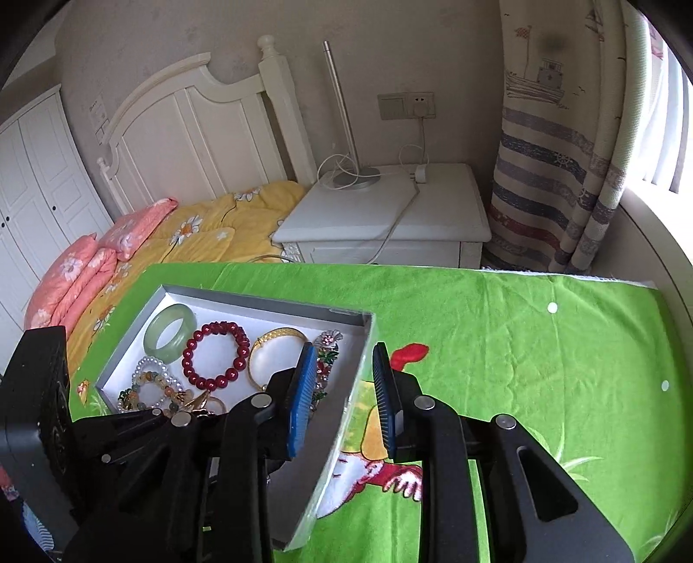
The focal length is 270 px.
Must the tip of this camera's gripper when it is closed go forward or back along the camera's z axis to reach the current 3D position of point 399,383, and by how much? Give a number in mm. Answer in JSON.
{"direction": "back", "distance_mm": 40}

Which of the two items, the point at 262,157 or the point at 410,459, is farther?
the point at 262,157

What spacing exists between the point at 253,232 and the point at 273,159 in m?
0.35

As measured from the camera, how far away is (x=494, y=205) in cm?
55.2

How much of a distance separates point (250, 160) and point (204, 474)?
1077mm

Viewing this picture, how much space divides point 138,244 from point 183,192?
349 millimetres

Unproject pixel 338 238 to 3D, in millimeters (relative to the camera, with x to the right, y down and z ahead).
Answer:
(-24, -113, 618)

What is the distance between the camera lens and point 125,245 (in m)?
0.93

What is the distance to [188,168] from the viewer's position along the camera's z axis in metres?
0.99

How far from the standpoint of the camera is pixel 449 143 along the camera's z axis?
0.73 m

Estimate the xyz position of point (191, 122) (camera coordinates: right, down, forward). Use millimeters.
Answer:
(-656, -686, 815)

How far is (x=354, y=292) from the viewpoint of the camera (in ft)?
0.82

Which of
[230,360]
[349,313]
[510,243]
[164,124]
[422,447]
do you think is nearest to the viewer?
[422,447]

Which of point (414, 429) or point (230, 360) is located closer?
point (414, 429)

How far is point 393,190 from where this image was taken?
68.9 centimetres

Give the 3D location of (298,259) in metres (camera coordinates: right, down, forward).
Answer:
(-0.135, -0.074, 0.714)

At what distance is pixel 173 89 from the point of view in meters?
0.70

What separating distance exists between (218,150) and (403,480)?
3.849 feet

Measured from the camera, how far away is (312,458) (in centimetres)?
14.9

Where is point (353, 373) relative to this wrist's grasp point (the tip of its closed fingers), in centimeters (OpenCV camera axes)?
(0.2, 2.7, 5.8)

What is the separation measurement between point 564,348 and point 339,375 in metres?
0.18

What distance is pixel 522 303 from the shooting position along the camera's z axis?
0.641 feet

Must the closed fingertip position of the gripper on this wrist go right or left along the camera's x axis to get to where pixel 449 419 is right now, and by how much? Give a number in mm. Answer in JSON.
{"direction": "right", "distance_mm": 29}

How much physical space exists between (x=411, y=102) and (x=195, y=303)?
0.80 meters

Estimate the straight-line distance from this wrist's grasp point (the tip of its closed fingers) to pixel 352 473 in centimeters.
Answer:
8.4

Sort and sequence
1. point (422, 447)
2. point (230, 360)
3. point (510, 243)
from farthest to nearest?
point (510, 243)
point (230, 360)
point (422, 447)

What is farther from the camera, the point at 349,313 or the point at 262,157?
the point at 262,157
